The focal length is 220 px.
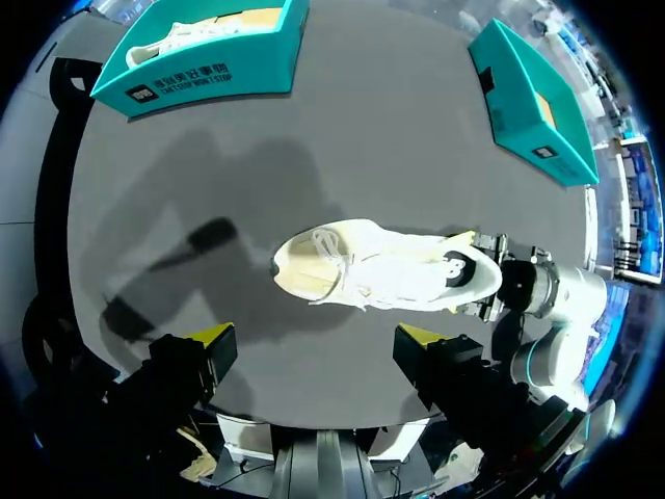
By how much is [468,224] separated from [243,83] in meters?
0.428

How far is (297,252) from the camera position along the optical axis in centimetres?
25.4

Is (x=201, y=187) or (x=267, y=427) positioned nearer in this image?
(x=201, y=187)

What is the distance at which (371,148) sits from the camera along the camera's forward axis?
0.300m

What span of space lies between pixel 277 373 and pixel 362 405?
176 mm

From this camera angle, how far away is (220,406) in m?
0.329

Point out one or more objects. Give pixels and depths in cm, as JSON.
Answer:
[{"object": "shoe", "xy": [383, 277], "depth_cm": 22.6}]

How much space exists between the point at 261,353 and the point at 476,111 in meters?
0.603

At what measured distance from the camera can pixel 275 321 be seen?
1.038ft

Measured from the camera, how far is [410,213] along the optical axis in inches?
12.24

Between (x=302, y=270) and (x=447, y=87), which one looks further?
(x=447, y=87)

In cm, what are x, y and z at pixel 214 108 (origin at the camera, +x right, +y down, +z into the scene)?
(-18.6, -23.5, 28.0)

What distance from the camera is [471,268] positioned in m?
0.280

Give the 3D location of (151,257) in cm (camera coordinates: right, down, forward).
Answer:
(-30.6, 1.5, 29.8)

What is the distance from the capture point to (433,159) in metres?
0.304

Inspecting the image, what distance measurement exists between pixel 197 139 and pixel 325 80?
0.231 metres

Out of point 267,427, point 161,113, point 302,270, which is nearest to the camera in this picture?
point 302,270

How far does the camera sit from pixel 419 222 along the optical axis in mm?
312
